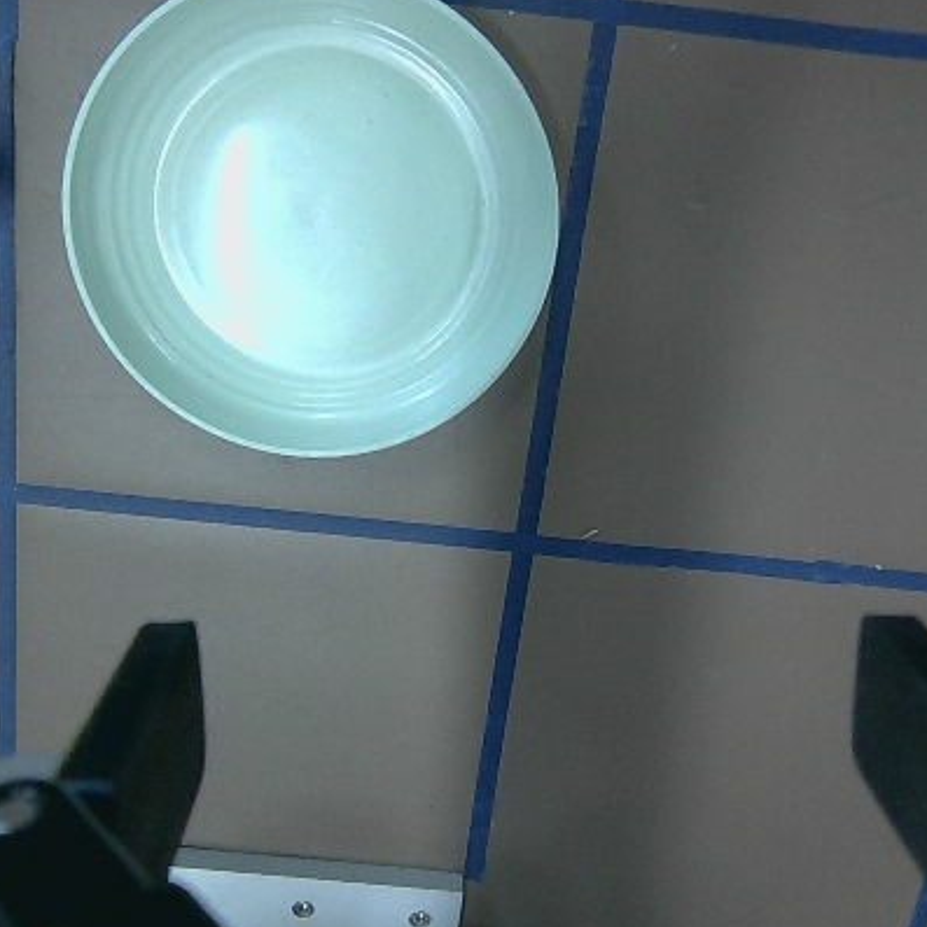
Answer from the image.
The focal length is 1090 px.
* **sideways and up-down gripper shift to the plate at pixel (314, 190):** 73 mm to the left / 53 mm up
* **the plate along-axis offset from the jaw tips:** 305 mm
